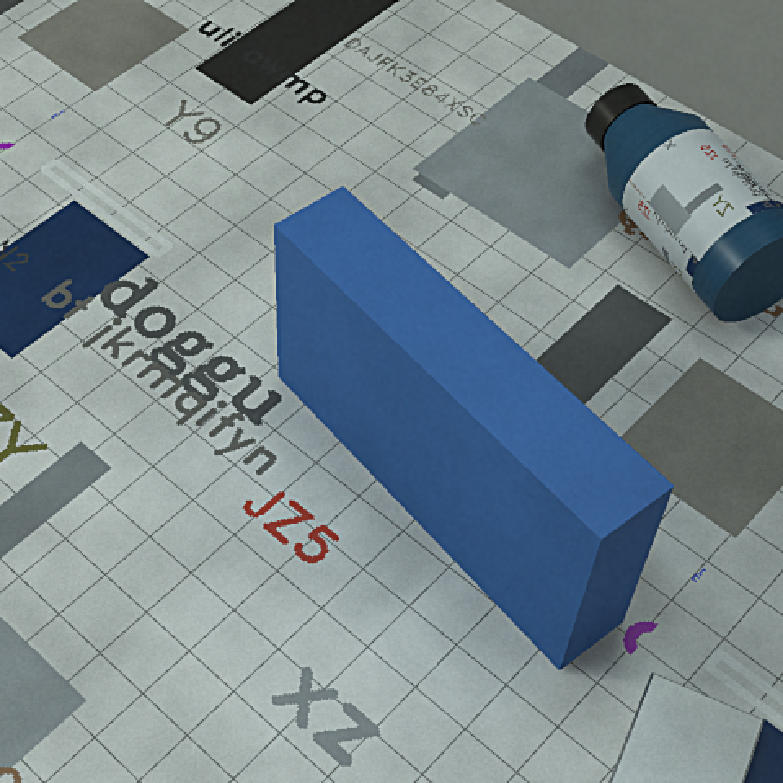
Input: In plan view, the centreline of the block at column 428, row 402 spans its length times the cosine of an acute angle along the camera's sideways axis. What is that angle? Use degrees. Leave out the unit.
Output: 50
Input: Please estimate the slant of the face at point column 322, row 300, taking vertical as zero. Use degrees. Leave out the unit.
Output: 0
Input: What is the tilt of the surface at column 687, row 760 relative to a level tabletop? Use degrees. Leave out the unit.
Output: 0
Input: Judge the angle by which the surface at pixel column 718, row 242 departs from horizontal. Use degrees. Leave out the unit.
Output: 47
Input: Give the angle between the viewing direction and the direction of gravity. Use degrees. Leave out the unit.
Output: 37
